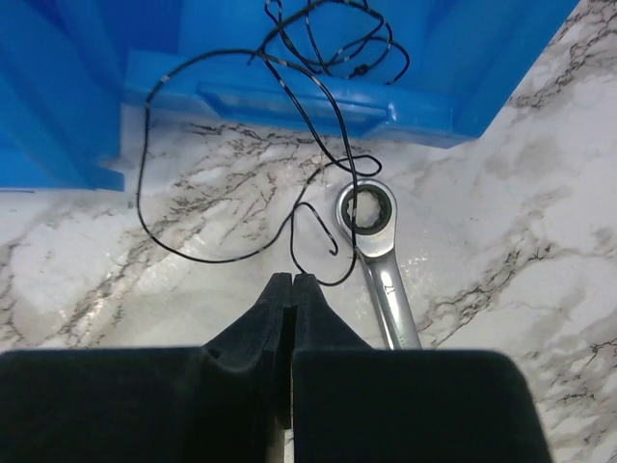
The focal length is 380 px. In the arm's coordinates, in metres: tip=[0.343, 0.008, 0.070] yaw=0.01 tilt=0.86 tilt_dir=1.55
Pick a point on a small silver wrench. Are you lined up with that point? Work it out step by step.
Small silver wrench: pixel (373, 240)
Spot straight below the gripper: (296, 268)
Offset right in the picture ≈ 0.040 m
Offset up in the picture ≈ 0.015 m
Picture right, in the arm's axes = (cos(yaw), sin(yaw)) = (cos(0.01), sin(0.01)) = (1.000, 0.010)
Picture up, in the arm's axes = (-sin(yaw), cos(yaw)) = (-0.010, 1.000)
Move = offset right · picture right + offset up · picture up = 0.040 · (1.000, 0.010) + 0.015 · (-0.010, 1.000) = (0.040, 0.015) m
Goal = tip + move = (0.343, 0.008) + (0.040, 0.015) = (0.383, 0.023) m
Length of the move = √(0.040² + 0.015²) = 0.043 m
Lined up (within 0.02 m)? 0.043 ≥ 0.02, so no
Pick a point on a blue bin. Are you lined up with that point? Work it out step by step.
Blue bin: pixel (78, 58)
Spot straight below the gripper: (296, 268)
Offset right in the picture ≈ -0.076 m
Offset up in the picture ≈ 0.083 m
Picture right, in the arm's axes = (cos(yaw), sin(yaw)) = (cos(0.01), sin(0.01)) = (1.000, 0.010)
Picture up, in the arm's axes = (-sin(yaw), cos(yaw)) = (-0.010, 1.000)
Move = offset right · picture right + offset up · picture up = -0.076 · (1.000, 0.010) + 0.083 · (-0.010, 1.000) = (-0.077, 0.082) m
Goal = tip + move = (0.343, 0.008) + (-0.077, 0.082) = (0.266, 0.090) m
Length of the move = √((-0.077)² + 0.082²) = 0.112 m
Lined up (within 0.02 m)? 0.112 ≥ 0.02, so no
